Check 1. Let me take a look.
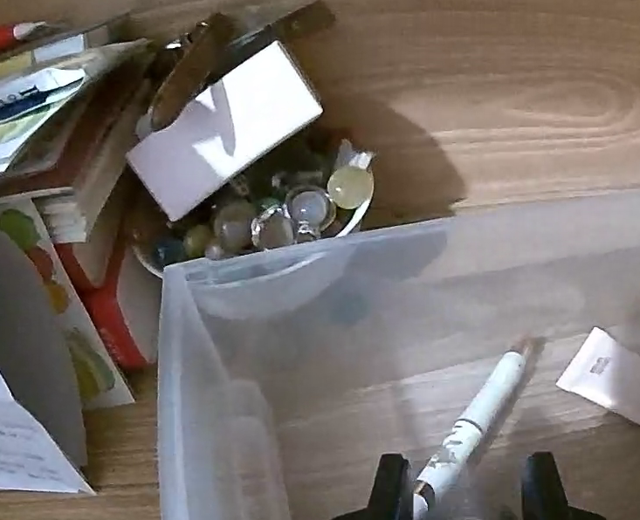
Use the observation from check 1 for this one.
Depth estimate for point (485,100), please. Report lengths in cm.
Approx. 26.7 centimetres
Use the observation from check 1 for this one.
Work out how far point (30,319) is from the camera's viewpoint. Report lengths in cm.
Approx. 17.1 centimetres
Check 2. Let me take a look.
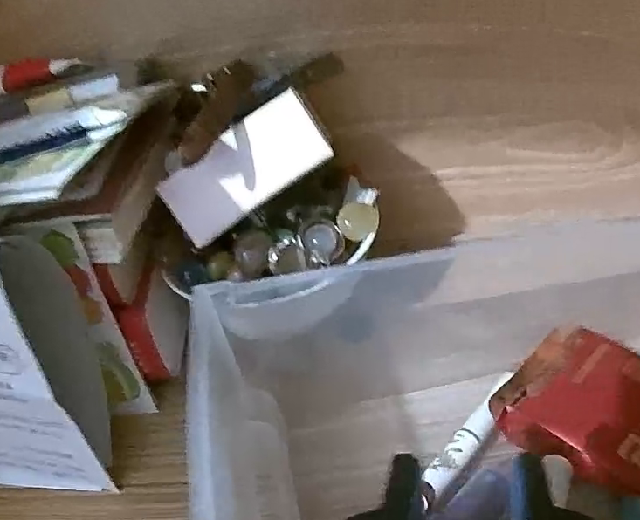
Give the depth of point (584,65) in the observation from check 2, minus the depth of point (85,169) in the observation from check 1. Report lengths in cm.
8.5 centimetres
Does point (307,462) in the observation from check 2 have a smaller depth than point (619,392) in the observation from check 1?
No
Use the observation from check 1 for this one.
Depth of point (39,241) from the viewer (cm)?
Approx. 17.5 centimetres
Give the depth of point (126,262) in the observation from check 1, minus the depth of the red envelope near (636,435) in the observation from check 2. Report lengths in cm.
5.1 centimetres
